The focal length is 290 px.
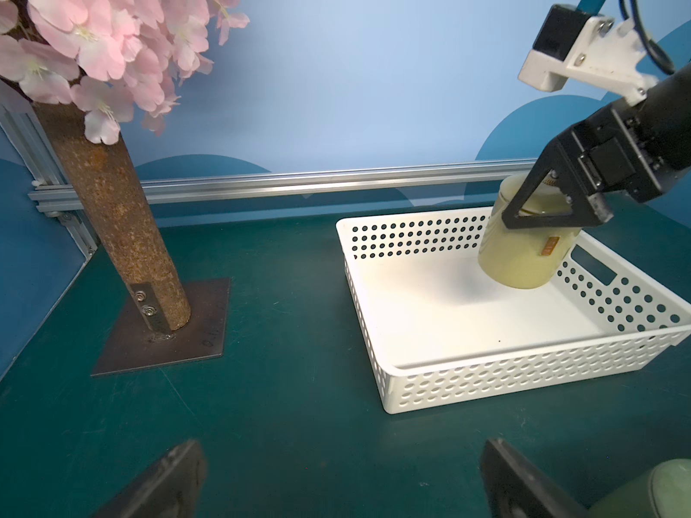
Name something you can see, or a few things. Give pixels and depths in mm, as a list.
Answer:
- white perforated basket (517,376): 276 mm
- pale yellow-green tea canister (517,260): 283 mm
- metal base plate (163,331): 340 mm

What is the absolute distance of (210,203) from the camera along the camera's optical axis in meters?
0.559

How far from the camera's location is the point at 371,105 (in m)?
0.533

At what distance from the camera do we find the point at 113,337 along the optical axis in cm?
34.4

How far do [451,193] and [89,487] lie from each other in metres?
0.685

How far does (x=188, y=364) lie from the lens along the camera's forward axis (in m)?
0.319

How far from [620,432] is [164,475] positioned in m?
0.383

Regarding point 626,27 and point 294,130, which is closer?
point 626,27

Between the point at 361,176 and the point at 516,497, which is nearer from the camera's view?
the point at 516,497

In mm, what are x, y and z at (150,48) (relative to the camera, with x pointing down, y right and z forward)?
(-130, -130, 204)

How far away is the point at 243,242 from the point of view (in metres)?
0.505

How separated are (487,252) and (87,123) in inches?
13.63

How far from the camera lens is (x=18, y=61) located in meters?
0.171

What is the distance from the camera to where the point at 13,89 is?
0.668 ft

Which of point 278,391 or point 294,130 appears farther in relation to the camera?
point 294,130

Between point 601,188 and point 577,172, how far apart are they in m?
0.017

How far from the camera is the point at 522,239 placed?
0.270 metres

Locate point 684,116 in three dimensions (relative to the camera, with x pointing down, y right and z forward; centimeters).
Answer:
(-7.7, 19.6, 17.6)
